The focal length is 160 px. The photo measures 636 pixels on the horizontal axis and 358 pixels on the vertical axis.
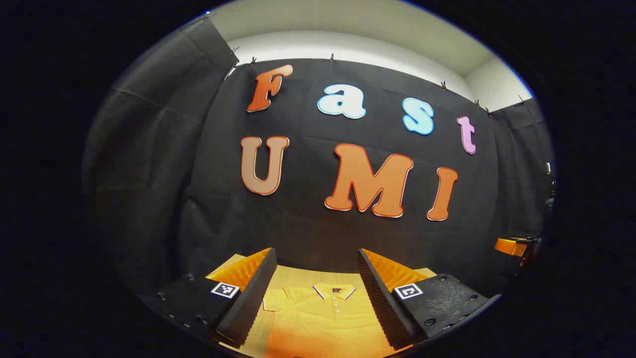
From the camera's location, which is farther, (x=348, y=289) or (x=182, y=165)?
(x=182, y=165)

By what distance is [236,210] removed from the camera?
2.438 ft

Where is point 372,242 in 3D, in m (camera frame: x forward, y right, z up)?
(0.683, 0.262, -0.333)

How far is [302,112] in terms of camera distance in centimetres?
72.7

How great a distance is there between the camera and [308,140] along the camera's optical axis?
71.5 cm

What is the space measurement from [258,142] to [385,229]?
0.794 metres

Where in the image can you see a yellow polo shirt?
[323, 318]

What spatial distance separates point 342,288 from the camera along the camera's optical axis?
1.678 ft

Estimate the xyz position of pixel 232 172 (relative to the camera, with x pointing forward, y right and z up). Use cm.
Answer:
(74.7, -44.9, 5.5)

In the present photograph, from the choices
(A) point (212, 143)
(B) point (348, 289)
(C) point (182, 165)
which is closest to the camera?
(B) point (348, 289)

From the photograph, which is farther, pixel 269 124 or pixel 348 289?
pixel 269 124

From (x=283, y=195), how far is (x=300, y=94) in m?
0.609

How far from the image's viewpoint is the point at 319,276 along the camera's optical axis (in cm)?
61.1

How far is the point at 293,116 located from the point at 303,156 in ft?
0.802

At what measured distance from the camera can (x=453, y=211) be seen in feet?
2.194

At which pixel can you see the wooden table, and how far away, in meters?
(293, 276), 0.586 meters

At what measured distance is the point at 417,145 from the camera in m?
0.688

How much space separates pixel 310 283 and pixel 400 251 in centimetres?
48.4

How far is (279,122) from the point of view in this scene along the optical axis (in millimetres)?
733
